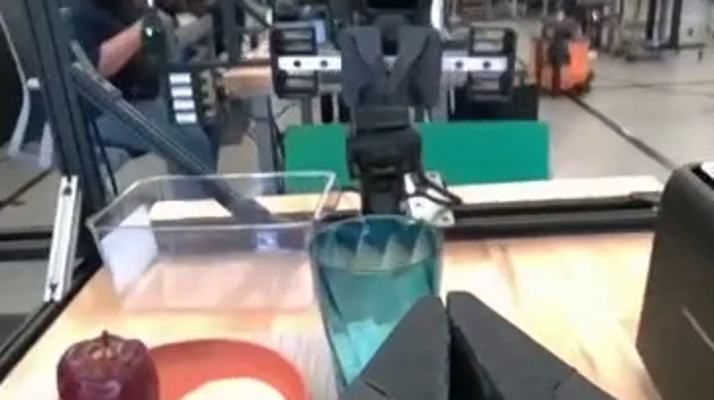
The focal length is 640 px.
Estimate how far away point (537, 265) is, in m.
0.716
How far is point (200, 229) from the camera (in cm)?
63.8
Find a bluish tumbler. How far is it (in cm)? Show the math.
Location: (375, 253)
Edges: (322, 307), (438, 283)
Size in the image = √((438 - 322)² + (307 - 283)²) = 118 px
Real size ≈ 7.3 cm
Depth = focal length × real size / size in the image = 640 × 7.3 / 118 = 39.6 cm
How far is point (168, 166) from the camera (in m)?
0.776
